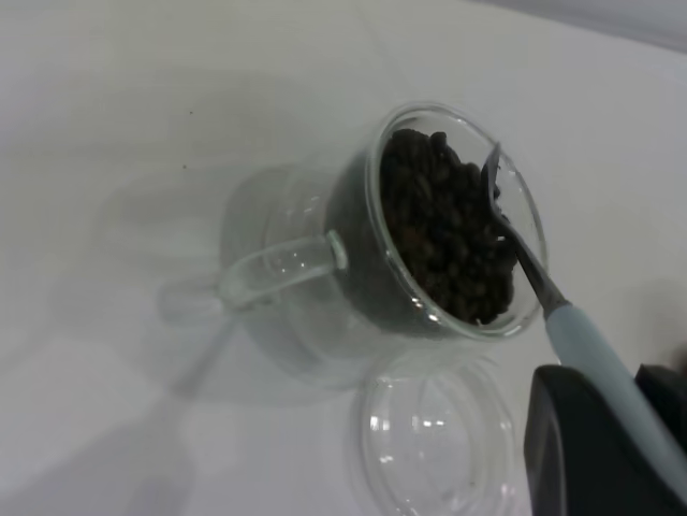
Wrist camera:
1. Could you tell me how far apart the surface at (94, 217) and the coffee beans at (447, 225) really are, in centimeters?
12.3 cm
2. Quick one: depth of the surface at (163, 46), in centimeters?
27.4 cm from the camera.
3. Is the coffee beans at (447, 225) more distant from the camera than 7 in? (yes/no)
yes
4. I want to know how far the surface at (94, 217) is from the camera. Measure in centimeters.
I'd estimate 23.3 cm.
